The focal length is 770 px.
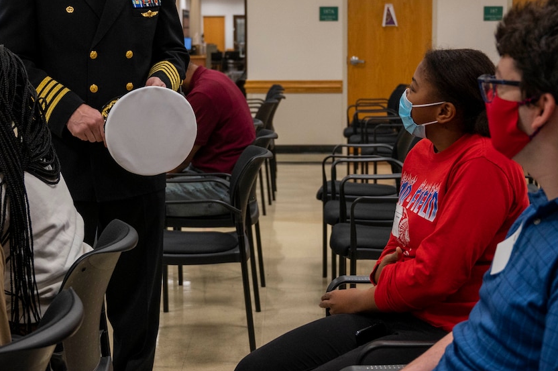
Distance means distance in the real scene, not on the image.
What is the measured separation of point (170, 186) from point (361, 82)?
5.39 meters

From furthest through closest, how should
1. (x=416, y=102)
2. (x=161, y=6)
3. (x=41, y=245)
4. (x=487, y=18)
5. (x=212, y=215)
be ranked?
(x=487, y=18) → (x=212, y=215) → (x=161, y=6) → (x=416, y=102) → (x=41, y=245)

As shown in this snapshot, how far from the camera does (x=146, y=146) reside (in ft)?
6.74

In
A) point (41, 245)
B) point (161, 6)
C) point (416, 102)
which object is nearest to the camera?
point (41, 245)

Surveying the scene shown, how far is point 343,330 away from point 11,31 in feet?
3.96

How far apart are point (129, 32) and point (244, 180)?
38.0 inches

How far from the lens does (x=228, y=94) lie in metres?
3.66

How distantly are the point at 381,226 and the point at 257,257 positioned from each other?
924 mm

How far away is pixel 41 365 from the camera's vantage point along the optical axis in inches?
46.5

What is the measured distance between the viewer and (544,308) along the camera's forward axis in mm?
1056

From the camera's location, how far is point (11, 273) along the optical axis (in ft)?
5.10

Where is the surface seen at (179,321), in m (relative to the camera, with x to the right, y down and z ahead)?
(-0.44, 0.60, 3.47)

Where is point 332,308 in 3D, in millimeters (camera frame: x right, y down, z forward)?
(136, 314, 1987)

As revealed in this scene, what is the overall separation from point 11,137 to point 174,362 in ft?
5.50

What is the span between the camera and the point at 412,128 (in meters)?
2.15

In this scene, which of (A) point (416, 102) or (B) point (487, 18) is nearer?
(A) point (416, 102)

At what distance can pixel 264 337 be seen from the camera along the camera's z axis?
327 centimetres

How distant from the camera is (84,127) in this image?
80.3 inches

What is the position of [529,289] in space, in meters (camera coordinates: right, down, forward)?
(0.35, 0.14, 1.08)

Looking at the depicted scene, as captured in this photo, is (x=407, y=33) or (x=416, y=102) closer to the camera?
(x=416, y=102)

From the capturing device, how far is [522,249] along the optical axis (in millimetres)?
1151

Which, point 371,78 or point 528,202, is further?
point 371,78

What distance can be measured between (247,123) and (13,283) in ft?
7.40
